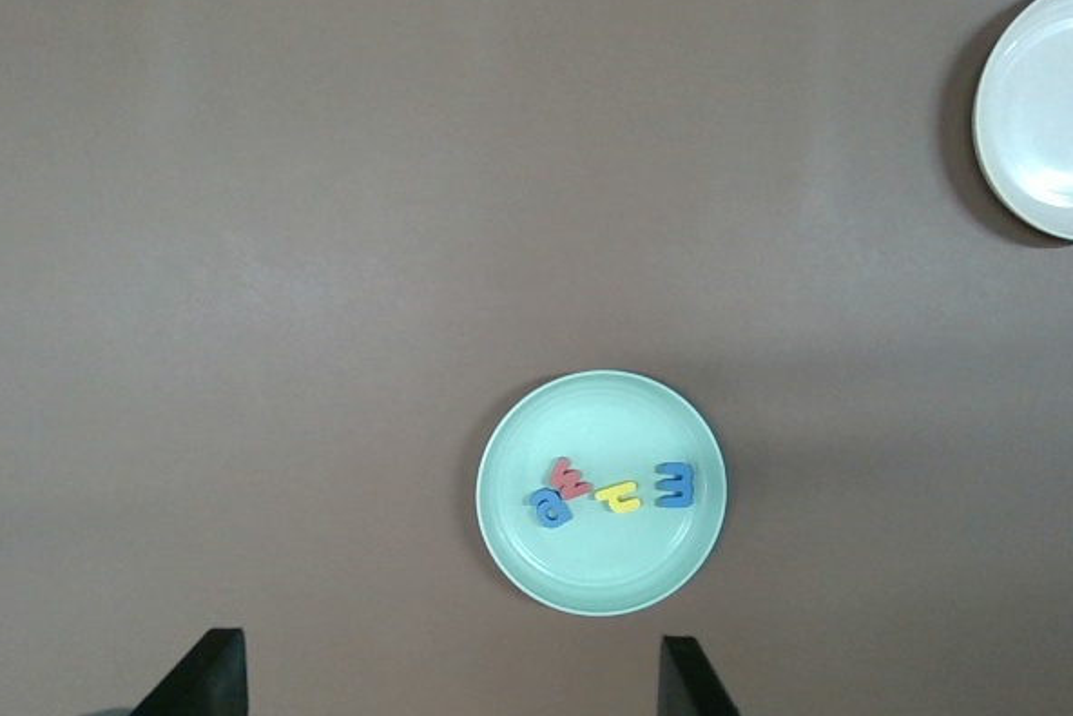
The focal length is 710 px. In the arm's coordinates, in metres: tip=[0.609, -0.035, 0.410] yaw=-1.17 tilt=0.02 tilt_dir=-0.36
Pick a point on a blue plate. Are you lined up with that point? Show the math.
Blue plate: at (599, 551)
Spot straight below the gripper: (480, 443)
Gap right in the picture ≈ 0.098 m
Gap up in the picture ≈ -0.092 m
Picture right, in the arm's axes = (cos(yaw), sin(yaw)) = (cos(-1.17), sin(-1.17)) = (0.390, -0.921)
Picture up, in the arm's axes = (-sin(yaw), cos(yaw)) = (0.921, 0.390)
Move = gap right × picture right + gap up × picture up = 0.098 × (0.390, -0.921) + (-0.092) × (0.921, 0.390) = (-0.047, -0.126) m
Target = tip + move = (0.609, -0.035) + (-0.047, -0.126) = (0.562, -0.161) m
Length of the move = √((-0.047)² + (-0.126)²) = 0.134 m
Lined up (within 0.02 m)? 0.134 ≥ 0.02, so no
